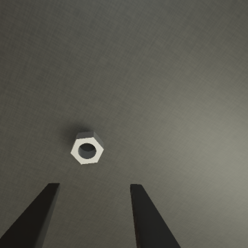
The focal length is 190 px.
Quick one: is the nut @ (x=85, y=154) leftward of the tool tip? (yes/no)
Yes
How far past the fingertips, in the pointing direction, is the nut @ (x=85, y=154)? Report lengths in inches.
Looks like 3 inches.
